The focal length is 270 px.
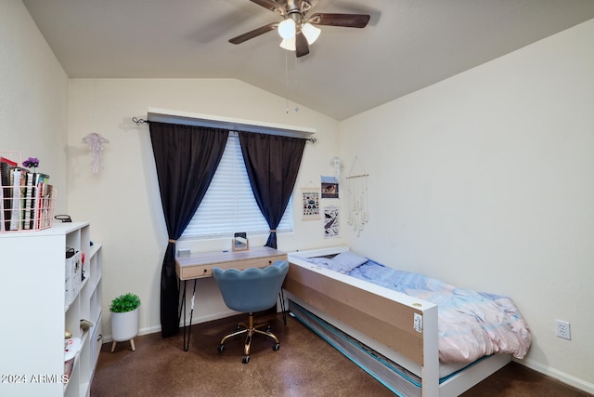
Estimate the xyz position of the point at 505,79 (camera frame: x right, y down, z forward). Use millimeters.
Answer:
(1689, -963, 2223)

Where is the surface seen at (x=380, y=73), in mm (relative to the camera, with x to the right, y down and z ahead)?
(815, -1221, 2691)

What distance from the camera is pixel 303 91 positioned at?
327 centimetres

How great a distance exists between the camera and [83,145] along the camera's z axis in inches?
101

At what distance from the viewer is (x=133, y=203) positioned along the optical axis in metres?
2.73

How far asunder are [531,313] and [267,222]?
2.54 meters

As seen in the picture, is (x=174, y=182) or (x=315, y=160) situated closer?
(x=174, y=182)

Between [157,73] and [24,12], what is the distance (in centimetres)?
113

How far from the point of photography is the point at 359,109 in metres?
3.48

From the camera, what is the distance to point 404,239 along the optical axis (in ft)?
9.96

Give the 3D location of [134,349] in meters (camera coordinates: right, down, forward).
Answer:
(-1.46, 1.35, 2.46)

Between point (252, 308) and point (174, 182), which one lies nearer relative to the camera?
point (252, 308)

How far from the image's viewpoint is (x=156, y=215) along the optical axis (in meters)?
2.82

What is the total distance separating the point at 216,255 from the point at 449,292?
2222 millimetres

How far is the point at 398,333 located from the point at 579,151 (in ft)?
5.72

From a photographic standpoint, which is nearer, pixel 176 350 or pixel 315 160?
pixel 176 350

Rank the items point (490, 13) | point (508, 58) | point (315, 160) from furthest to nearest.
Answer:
point (315, 160), point (508, 58), point (490, 13)

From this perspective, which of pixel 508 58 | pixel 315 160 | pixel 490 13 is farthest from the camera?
pixel 315 160

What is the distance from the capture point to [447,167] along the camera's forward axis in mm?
2627

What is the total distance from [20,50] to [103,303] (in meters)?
2.13

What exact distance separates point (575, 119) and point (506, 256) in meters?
1.09

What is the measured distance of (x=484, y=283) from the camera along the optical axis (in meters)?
2.35

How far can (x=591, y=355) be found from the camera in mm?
1832
